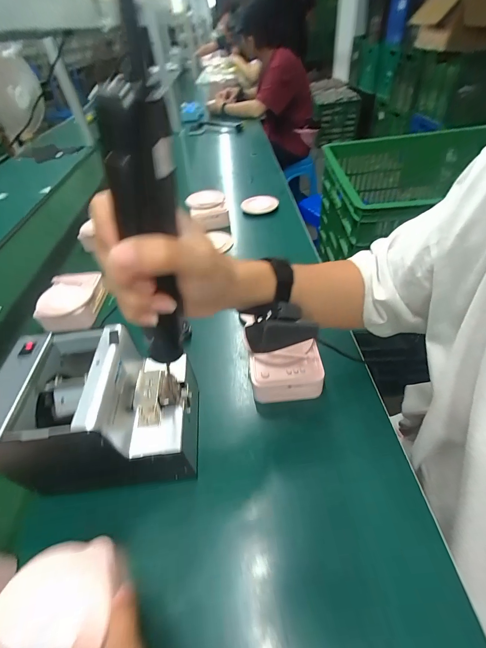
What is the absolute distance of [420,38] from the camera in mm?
1686

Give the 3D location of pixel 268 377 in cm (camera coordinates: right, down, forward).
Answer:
(3.3, 7.0, 39.2)

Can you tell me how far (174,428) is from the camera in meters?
0.316

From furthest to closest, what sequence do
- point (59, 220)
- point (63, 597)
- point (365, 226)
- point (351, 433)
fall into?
point (59, 220) > point (365, 226) > point (351, 433) > point (63, 597)

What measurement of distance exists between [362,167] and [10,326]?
1.044 metres

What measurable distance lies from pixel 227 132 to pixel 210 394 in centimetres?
134.5

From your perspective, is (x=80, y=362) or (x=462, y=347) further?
(x=80, y=362)

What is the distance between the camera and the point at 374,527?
0.356 meters

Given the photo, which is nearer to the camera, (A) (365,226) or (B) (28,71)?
(A) (365,226)

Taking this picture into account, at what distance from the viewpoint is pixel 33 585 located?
0.842 ft

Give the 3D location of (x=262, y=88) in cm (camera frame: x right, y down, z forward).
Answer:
(8.8, -108.0, 136.1)

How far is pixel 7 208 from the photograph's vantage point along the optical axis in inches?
54.57

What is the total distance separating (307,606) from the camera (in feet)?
0.988

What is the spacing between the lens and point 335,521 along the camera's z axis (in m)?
0.366

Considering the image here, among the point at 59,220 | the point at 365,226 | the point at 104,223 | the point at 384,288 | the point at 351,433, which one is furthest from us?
the point at 59,220

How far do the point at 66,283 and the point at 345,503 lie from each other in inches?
24.05

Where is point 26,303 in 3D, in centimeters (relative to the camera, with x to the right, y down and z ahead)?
(-43.5, -4.2, 59.8)

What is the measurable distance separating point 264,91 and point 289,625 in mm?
1758

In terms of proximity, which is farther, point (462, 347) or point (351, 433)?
point (351, 433)

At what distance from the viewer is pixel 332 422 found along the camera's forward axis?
1.432 feet

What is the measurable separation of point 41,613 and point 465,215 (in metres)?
0.478

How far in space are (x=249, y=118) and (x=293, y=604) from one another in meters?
1.716

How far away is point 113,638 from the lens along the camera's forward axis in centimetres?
21.7
